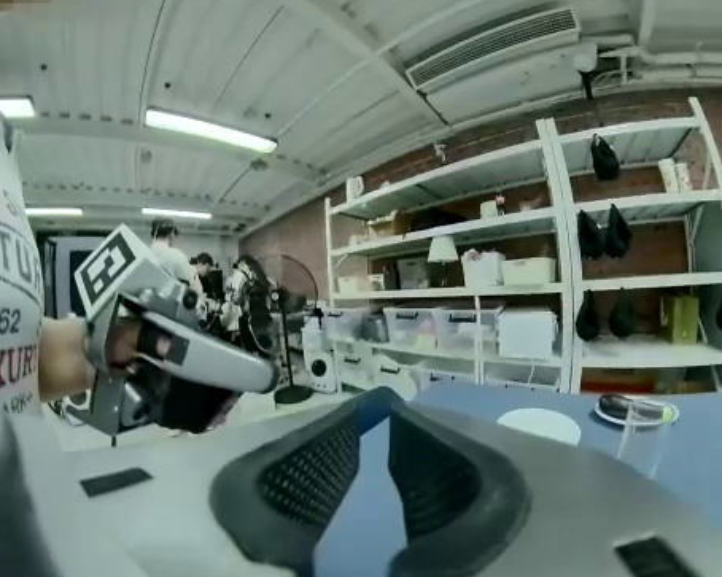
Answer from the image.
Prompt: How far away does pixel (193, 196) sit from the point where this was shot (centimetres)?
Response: 355 cm

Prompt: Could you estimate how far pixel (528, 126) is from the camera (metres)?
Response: 1.51 m

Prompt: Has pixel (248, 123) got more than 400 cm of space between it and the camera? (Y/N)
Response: N

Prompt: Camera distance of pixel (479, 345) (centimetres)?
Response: 119 cm

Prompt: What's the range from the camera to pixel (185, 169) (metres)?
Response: 2.68 m

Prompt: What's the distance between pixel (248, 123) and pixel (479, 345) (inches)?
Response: 112 in

